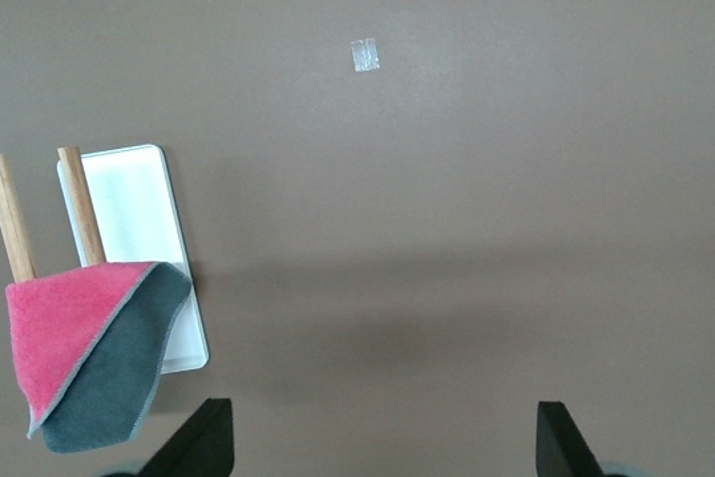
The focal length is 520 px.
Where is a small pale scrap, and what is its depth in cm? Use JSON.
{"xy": [366, 53], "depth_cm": 50.9}
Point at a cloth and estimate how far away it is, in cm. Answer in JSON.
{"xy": [91, 356], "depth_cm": 42.5}
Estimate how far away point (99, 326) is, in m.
0.42
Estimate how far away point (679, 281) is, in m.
0.54
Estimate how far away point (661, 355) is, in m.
0.56
